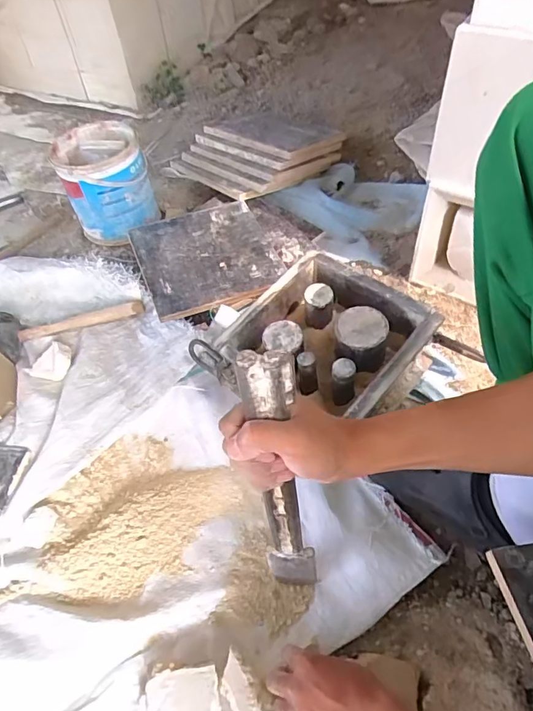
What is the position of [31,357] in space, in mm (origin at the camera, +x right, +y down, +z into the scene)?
(-423, 3, 833)

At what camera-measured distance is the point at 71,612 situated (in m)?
0.565

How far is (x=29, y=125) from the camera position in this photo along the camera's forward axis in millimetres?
1362

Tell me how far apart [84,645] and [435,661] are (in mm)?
401

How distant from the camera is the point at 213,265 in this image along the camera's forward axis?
33.42 inches

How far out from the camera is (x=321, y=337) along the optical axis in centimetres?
73.7

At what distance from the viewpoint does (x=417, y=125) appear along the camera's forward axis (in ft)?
3.950

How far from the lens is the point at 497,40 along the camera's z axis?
1.752 feet

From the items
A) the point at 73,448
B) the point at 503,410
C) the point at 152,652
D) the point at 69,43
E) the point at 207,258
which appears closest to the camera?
the point at 503,410

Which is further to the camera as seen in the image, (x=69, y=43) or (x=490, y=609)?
(x=69, y=43)

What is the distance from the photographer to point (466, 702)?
19.87 inches

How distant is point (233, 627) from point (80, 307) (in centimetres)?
62.6

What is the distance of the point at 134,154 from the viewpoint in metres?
0.892

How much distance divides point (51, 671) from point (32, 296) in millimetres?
631

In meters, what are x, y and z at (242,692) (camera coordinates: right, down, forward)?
(-0.025, 0.353, 0.492)

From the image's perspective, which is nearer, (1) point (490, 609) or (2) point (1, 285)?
(1) point (490, 609)

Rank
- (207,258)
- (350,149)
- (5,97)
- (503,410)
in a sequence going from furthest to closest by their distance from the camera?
1. (5,97)
2. (350,149)
3. (207,258)
4. (503,410)

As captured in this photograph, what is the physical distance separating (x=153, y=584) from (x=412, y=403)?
1.461ft

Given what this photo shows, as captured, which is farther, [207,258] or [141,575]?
[207,258]

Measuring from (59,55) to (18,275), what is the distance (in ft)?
2.609

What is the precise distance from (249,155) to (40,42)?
2.461 feet

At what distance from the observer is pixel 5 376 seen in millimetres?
743

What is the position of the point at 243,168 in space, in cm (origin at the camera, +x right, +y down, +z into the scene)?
(-5.0, -39.9, 98.7)
